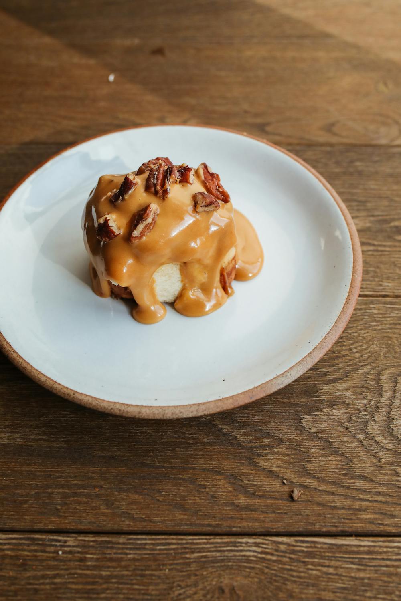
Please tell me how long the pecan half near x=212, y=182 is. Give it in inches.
Approx. 1.0 inches
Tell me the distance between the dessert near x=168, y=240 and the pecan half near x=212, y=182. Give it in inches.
Approx. 1.7 inches
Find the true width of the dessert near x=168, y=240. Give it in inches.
Approx. 3.9 inches
